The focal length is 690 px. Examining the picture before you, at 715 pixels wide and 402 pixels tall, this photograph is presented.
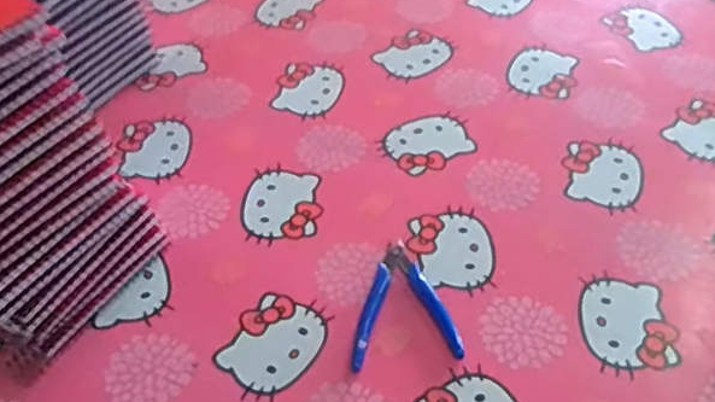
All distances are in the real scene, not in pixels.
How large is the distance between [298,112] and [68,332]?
301 mm

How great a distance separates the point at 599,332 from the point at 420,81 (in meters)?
0.337

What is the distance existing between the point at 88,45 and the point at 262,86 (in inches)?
6.78

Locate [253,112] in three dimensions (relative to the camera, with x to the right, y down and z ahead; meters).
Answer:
(-0.104, -0.091, 0.728)

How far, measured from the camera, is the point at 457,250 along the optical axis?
58.7cm

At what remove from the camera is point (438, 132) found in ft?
2.229

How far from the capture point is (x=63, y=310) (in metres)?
0.556

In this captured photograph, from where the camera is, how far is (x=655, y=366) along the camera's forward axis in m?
0.498

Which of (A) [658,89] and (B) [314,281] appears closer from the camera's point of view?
(B) [314,281]

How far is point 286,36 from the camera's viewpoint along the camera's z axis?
81.1 cm

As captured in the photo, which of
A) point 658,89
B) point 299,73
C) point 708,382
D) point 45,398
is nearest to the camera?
point 708,382

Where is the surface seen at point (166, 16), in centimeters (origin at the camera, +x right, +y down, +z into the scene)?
(-22.2, -21.8, 84.4)

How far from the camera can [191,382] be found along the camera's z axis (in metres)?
0.539

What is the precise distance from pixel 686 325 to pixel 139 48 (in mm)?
611

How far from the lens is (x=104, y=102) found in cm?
75.4

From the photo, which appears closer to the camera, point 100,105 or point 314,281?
point 314,281

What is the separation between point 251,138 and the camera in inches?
27.58

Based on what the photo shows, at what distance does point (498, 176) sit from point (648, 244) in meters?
0.148

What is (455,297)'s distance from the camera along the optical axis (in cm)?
55.5

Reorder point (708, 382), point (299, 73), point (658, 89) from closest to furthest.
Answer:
point (708, 382)
point (658, 89)
point (299, 73)

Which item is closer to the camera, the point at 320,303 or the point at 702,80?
the point at 320,303

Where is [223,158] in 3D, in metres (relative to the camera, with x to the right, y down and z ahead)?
(-0.127, -0.041, 0.686)

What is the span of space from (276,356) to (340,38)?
15.91 inches
